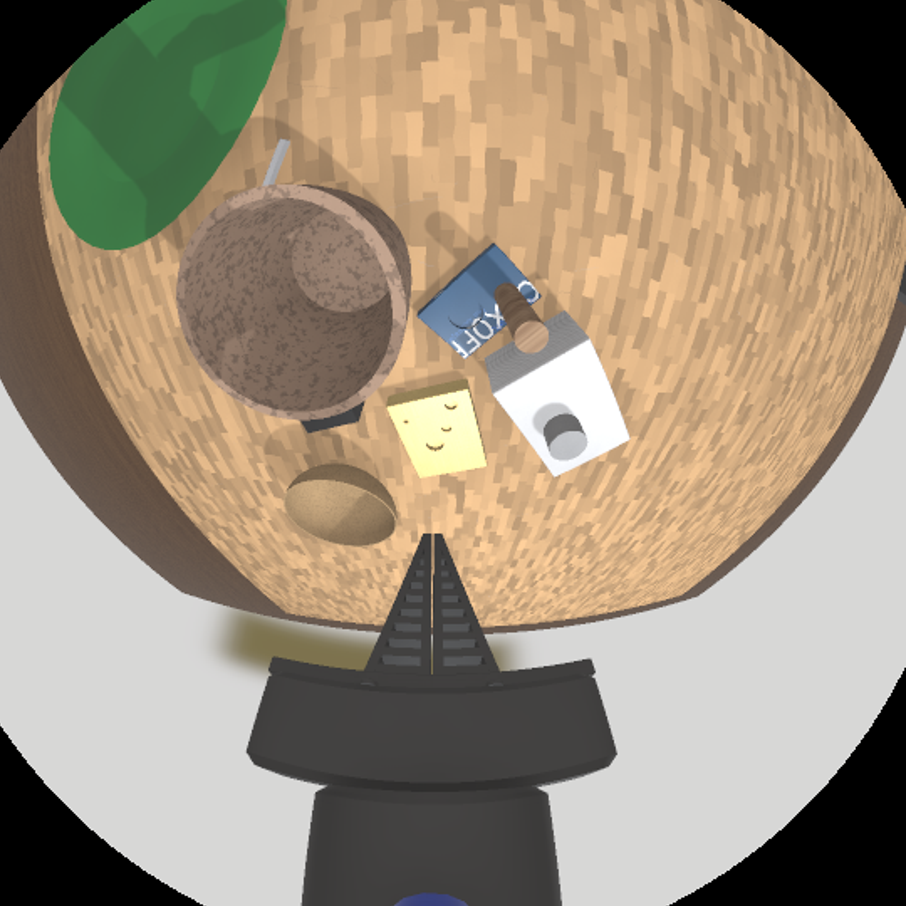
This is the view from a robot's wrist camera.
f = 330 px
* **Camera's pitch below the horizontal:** 45 deg
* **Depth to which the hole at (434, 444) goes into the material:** 4 mm
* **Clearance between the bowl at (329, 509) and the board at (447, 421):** 29 mm
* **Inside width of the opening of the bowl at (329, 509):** 102 mm
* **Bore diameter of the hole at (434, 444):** 14 mm
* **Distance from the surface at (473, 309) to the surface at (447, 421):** 85 mm
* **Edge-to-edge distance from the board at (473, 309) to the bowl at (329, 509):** 123 mm
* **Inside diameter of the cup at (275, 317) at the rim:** 85 mm
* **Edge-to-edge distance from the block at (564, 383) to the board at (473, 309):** 12 mm
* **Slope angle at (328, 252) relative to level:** 0 deg
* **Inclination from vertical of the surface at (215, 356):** 1 deg
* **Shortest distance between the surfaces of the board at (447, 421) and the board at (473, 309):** 20 mm
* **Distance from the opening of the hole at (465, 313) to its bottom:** 3 mm
